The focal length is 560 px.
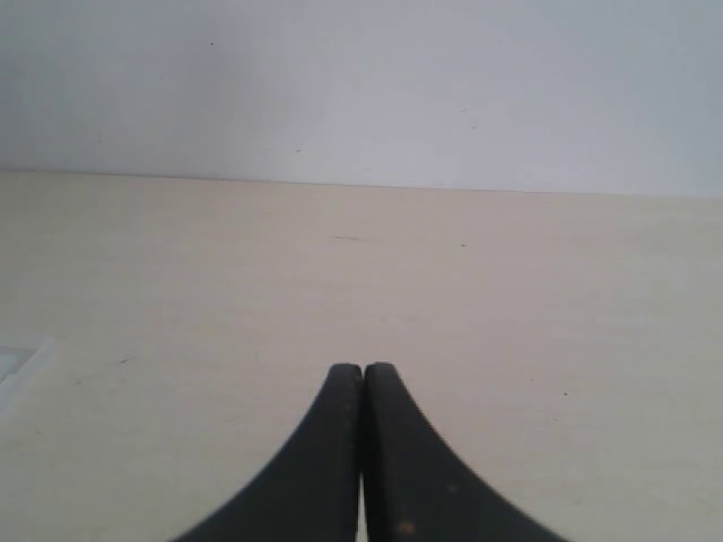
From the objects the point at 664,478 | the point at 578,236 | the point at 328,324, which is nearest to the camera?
the point at 664,478

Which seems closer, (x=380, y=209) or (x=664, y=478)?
(x=664, y=478)

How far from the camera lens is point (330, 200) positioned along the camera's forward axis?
66.7 cm

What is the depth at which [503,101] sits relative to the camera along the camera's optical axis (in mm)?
639

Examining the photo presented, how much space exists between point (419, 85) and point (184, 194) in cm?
30.5

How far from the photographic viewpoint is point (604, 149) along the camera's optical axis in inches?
26.23

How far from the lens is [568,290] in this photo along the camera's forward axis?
0.511 m

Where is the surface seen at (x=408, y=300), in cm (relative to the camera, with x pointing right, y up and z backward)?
(4.3, -4.6, -49.1)

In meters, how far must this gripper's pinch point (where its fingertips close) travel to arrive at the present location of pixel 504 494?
0.246

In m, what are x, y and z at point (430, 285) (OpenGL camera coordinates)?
(0.065, -0.034, -0.513)

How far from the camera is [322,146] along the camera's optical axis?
678mm

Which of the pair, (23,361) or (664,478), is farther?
(23,361)

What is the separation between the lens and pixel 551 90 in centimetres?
63.0

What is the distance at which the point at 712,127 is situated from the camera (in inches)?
25.36

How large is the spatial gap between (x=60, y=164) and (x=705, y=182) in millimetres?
798

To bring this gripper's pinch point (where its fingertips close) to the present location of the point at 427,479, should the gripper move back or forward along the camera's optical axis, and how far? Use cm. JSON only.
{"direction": "back", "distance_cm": 4.6}

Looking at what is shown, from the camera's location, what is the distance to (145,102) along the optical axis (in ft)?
2.159

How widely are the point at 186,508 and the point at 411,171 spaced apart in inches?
18.78

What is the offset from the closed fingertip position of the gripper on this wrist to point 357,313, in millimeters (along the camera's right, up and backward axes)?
(-2, -23, -353)

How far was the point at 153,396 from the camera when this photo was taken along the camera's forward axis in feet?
1.265

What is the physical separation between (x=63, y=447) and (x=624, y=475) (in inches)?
13.45

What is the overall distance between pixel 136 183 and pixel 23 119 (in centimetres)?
14.9

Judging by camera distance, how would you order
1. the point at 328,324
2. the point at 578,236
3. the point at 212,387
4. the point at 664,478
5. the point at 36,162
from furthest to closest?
1. the point at 36,162
2. the point at 578,236
3. the point at 328,324
4. the point at 212,387
5. the point at 664,478

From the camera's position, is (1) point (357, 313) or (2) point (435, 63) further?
(2) point (435, 63)

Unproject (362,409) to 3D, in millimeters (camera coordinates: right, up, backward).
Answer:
(0, -28, -98)

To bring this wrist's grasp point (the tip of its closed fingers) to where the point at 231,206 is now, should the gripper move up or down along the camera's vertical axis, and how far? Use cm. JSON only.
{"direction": "up", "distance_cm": 8.1}

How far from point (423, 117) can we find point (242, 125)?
0.215m
